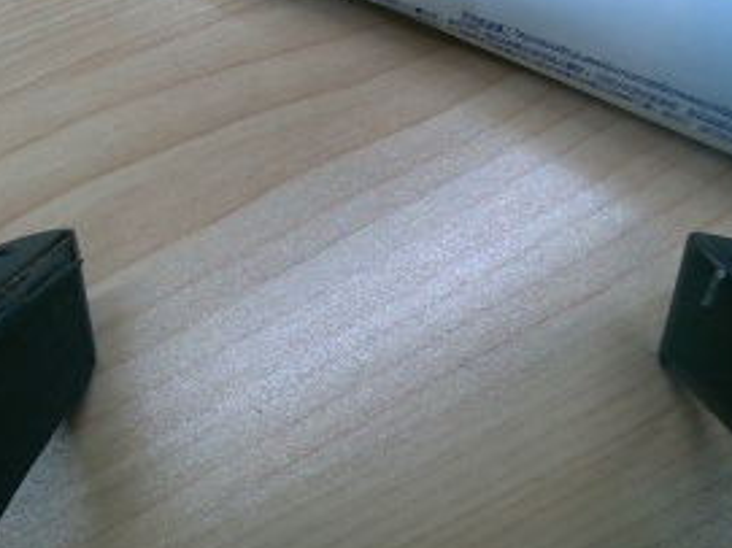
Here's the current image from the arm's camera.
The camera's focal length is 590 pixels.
**Question:** what is distance between point (x=139, y=319) and point (x=182, y=20)
Use centimeters. Tell me briefly.
**Answer:** Around 6.7 centimetres, point to point.

**Question:** Find the distance between point (x=379, y=487) and the camera. Use centimeters. Answer in a sentence.
**Answer:** The camera is 9.1 centimetres from point (x=379, y=487).

**Question:** Guess how far point (x=387, y=530) is from the lens. Use centimeters. Tell me briefly.
**Answer:** Close to 8.9 centimetres.

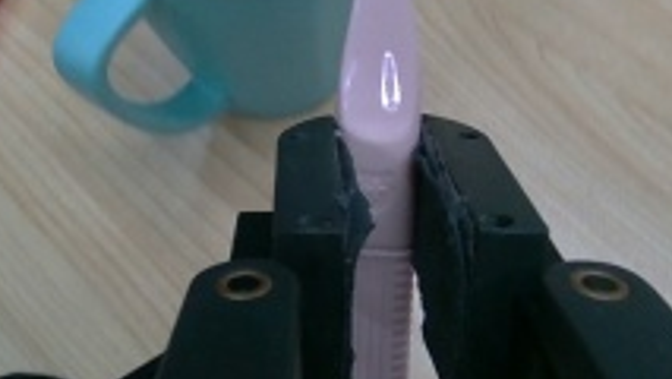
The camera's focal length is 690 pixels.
**Question:** what is distance between point (x=52, y=292) and point (x=83, y=42)
Use centimeters. Tell me briefly.
**Answer:** Around 11.2 centimetres, point to point.

**Question:** Find the distance between point (x=336, y=352) and the camera. Use centimeters. Answer in a sentence.
**Answer:** The camera is 7.9 centimetres from point (x=336, y=352).

**Question:** Guess how far point (x=670, y=112) is from the lens. Use centimeters. Tell me briefly.
**Answer:** Close to 24.2 centimetres.

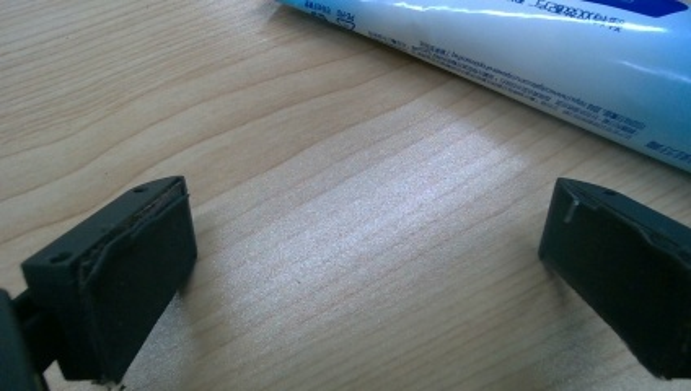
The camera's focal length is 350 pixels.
**Question:** what is distance between point (x=269, y=256) and point (x=160, y=59)
Use centimeters. Tell me briefly.
**Answer:** Around 8.2 centimetres, point to point.

**Question:** Find the distance between point (x=57, y=108) and the camera. Use centimeters. Answer in a sentence.
**Answer:** The camera is 11.3 centimetres from point (x=57, y=108).

**Question:** Guess how far point (x=160, y=59) is from the lens. Use centimeters. Tell me briefly.
**Answer:** Close to 12.2 centimetres.

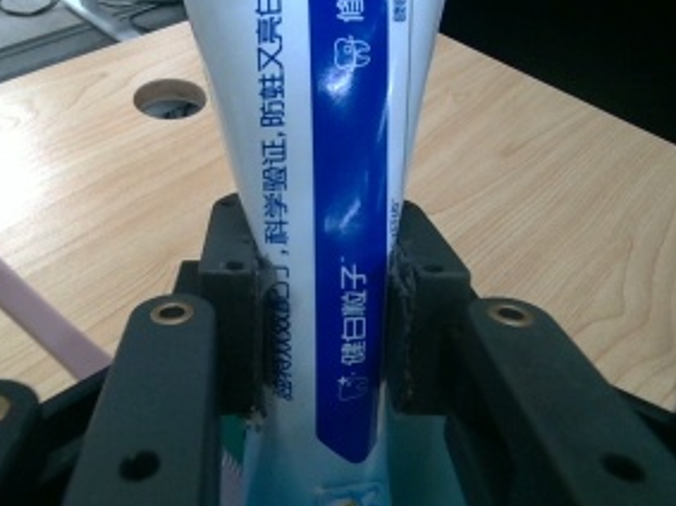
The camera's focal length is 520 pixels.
**Question:** what is distance between point (x=445, y=175) and point (x=192, y=332)
Use centimeters. Tell me briefly.
**Answer:** Around 28.5 centimetres, point to point.

**Question:** Find the distance between point (x=603, y=235) and the camera. Use centimeters. Answer in a sentence.
**Answer:** The camera is 32.3 centimetres from point (x=603, y=235).

**Question:** Guess how far point (x=314, y=459) is from the lens. Use centimeters. Tell me briefly.
**Answer:** Close to 9.3 centimetres.

